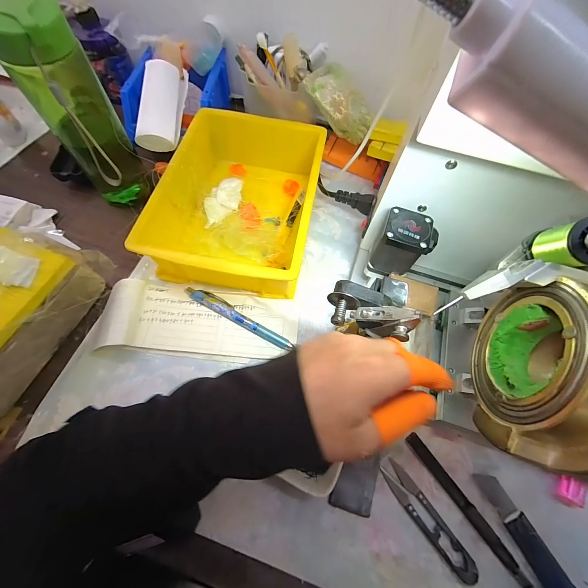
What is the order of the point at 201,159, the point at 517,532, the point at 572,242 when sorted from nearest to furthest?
the point at 572,242, the point at 517,532, the point at 201,159

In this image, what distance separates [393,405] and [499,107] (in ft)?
0.451

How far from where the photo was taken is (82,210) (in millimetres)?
377

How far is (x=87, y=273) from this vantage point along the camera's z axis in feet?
0.959

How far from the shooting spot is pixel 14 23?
0.209 metres

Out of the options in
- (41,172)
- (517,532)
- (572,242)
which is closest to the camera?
(572,242)

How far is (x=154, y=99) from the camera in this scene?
0.379m

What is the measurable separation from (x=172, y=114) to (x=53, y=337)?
323 millimetres

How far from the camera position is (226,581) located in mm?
226

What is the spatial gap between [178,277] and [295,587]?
31.6 centimetres

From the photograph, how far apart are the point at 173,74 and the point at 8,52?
22.6 centimetres

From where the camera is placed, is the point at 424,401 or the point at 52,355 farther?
the point at 52,355

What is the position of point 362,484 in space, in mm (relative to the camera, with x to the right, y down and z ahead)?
(64, 178, 253)

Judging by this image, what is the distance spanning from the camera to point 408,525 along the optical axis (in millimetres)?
245

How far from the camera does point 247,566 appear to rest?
0.230 metres

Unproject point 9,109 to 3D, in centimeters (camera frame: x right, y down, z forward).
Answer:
(-43.1, -28.0, 41.2)

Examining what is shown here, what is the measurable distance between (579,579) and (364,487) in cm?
19.5

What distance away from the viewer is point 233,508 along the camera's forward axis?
9.59 inches

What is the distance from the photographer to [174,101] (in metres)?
0.390

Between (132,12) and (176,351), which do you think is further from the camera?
(132,12)

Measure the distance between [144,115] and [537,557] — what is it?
638mm

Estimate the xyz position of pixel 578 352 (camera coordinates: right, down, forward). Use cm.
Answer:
(14.0, 2.9, 13.4)

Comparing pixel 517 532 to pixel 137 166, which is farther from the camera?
pixel 137 166
